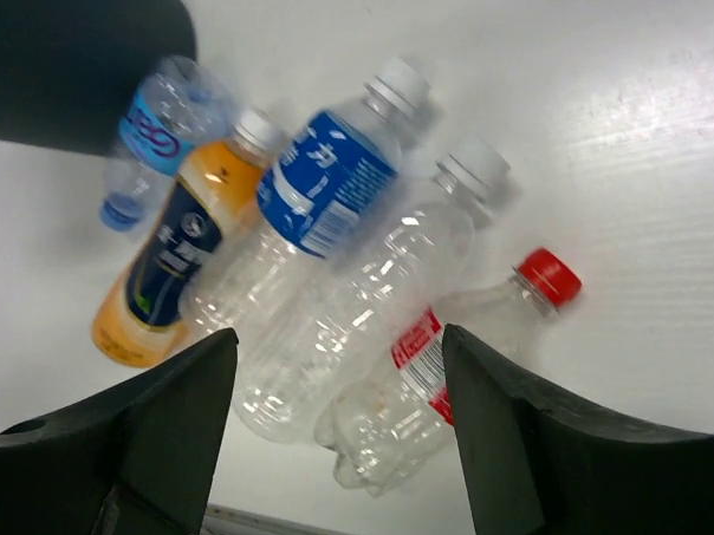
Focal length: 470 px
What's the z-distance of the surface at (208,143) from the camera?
~31.4 cm

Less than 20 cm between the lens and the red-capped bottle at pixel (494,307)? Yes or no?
No

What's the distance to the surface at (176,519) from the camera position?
~9.9 cm

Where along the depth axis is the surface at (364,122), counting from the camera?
~25.7 cm

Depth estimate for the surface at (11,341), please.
~54.7 cm

